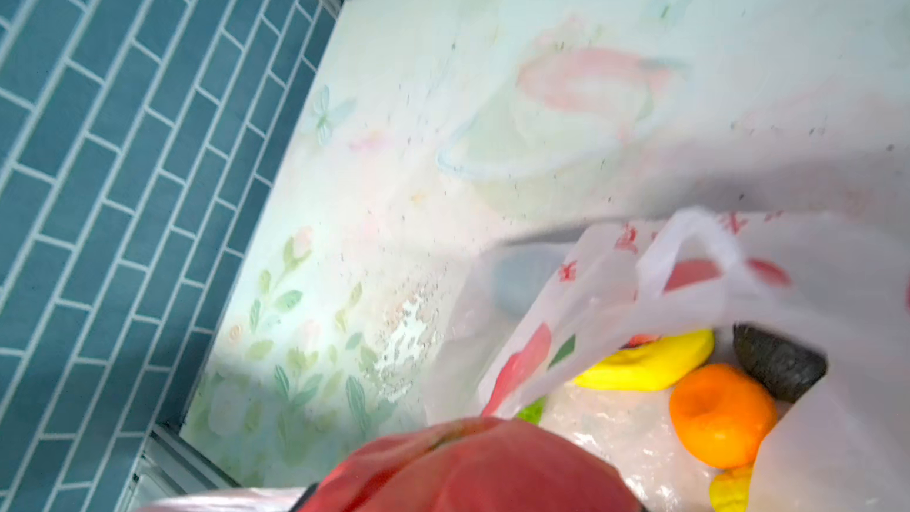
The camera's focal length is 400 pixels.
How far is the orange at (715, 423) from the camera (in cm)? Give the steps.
Real size ~ 6.0 cm
Endpoints: (694, 455), (747, 375)
Apparent size = sqrt((747 - 694)**2 + (455 - 375)**2) = 96 px
Depth = focal length * real size / apparent size = 400 * 6.0 / 96 = 25.0 cm
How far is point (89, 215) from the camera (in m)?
0.497
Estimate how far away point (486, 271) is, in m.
0.408
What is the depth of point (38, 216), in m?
0.459
